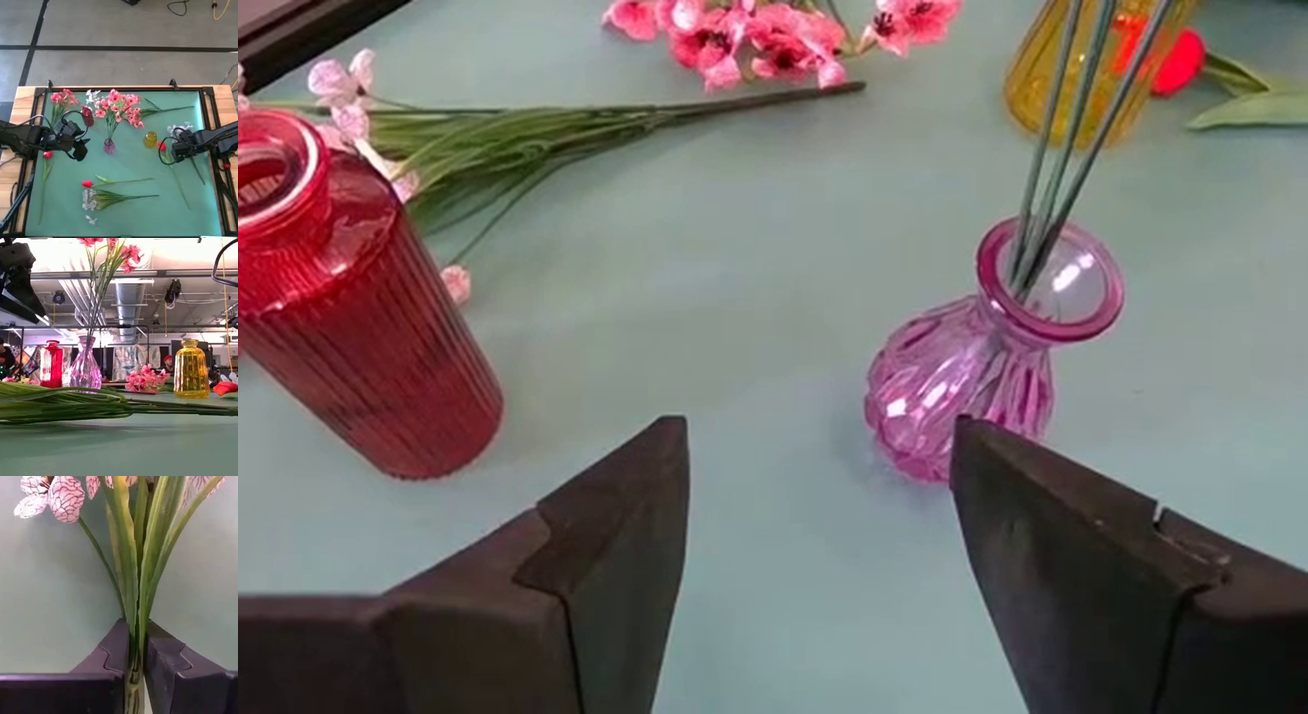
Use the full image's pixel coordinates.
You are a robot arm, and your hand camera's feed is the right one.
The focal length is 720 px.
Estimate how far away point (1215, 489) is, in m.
0.269
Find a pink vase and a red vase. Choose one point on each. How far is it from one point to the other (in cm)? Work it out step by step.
Pink vase: at (997, 350), depth ≈ 19.4 cm
Red vase: at (315, 283), depth ≈ 16.2 cm
Offset across the image ≈ 16.7 cm
Depth offset = 19.4 - 16.2 = 3.2 cm
Total distance = √(offset across the image² + depth offset²) = √(16.7² + 3.2²) = 17.0 cm
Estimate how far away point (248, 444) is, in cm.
25.2
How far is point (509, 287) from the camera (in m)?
0.292
